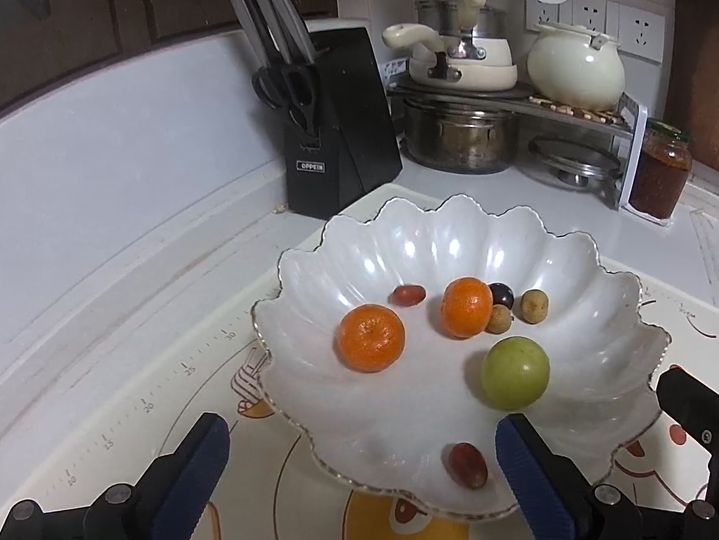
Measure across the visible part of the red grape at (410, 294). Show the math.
True size ≈ 3.3 cm
Edge pixels: (389, 299), (425, 292)
Size in the image = √((425 − 389)² + (299 − 292)²) = 37 px
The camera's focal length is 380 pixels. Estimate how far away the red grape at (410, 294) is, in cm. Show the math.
Depth = focal length × true size ÷ size in the image = 380 × 3.3 ÷ 37 = 33.9 cm
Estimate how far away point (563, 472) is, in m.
0.079
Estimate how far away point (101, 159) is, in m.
0.283
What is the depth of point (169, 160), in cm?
35.0
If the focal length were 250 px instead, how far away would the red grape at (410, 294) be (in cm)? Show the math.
Depth = focal length × true size ÷ size in the image = 250 × 3.3 ÷ 37 = 22.3 cm
